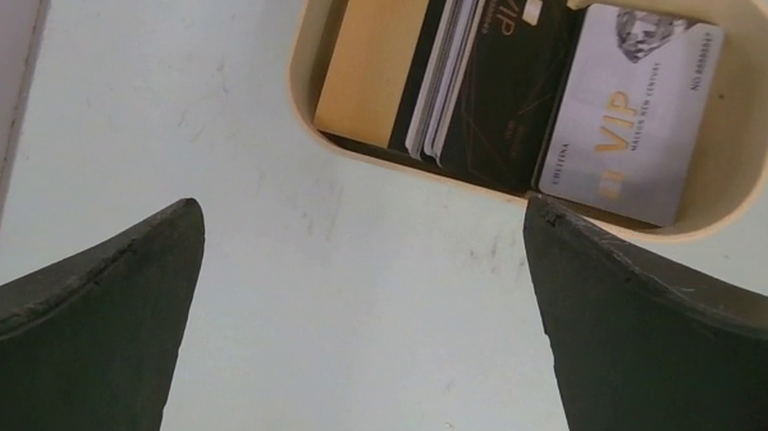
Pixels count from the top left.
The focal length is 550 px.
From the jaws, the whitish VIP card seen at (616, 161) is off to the right as seen in the photo.
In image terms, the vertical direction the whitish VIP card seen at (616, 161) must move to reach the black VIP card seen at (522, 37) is up.
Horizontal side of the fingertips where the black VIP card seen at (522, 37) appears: right
